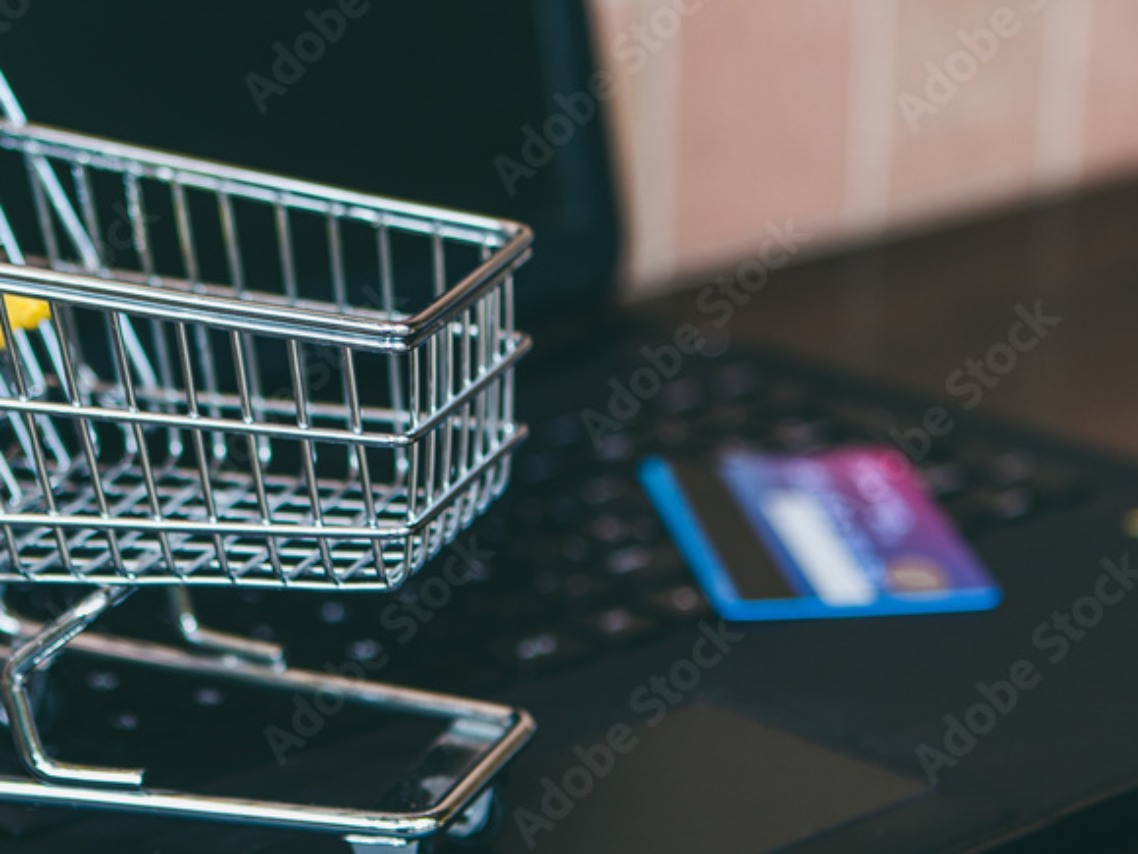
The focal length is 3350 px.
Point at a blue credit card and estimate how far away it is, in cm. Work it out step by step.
Position in the image: (817, 536)
Endpoints: (652, 501), (993, 580)
Apparent span = sqrt((993 - 652)^2 + (580 - 501)^2) = 350 px
Actual span: about 6.5 cm
Depth = focal length * actual span / apparent span = 3350 * 6.5 / 350 = 62.2 cm
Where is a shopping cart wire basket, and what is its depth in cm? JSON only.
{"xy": [79, 381], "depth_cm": 50.8}
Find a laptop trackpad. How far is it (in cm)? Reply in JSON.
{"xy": [644, 823], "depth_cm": 51.5}
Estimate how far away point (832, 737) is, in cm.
54.5
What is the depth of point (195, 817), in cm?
49.8
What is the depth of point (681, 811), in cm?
51.9
